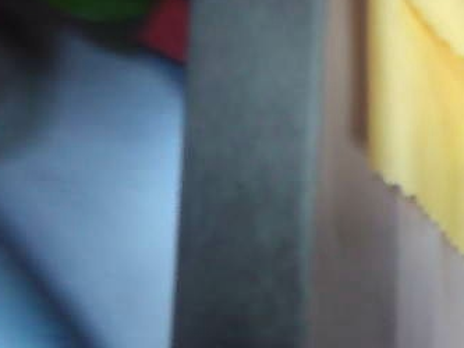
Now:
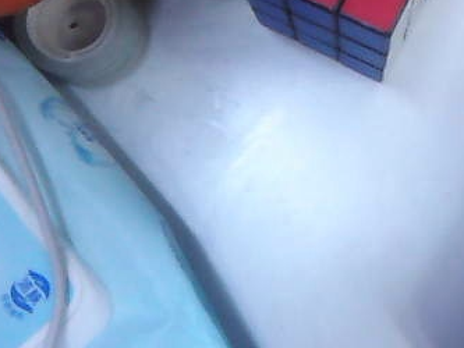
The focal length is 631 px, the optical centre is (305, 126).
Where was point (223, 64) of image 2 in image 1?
[137, 136]
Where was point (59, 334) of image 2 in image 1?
out of view
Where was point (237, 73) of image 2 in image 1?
[153, 146]
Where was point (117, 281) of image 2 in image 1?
out of view
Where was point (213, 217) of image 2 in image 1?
[122, 316]
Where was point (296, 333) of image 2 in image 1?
out of view
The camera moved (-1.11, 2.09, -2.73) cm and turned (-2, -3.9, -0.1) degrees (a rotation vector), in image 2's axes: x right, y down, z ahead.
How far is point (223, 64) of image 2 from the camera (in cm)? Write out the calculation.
Match in image 1: (137, 136)
Lens distortion: small
Corrected for the turn = (137, 136) rotated by (2, 3.9, 0.1) degrees = (182, 114)
Disparity in y = 114 - 64 = 50 px
Pixels from centre = 114 - 126 = -12 px
Depth = (focal length · move down - pixels from centre · move ahead) / disparity = (631 · 2.09 - (-12) · (-2.73)) / 50 = (1318.79 - 32.76) / 50 = 1286.03 / 50 = 25.7 cm
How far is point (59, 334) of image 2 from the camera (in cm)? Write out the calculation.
Match in image 1: out of view, so can't triangulate
Depth by eye ≈ 20.7 cm
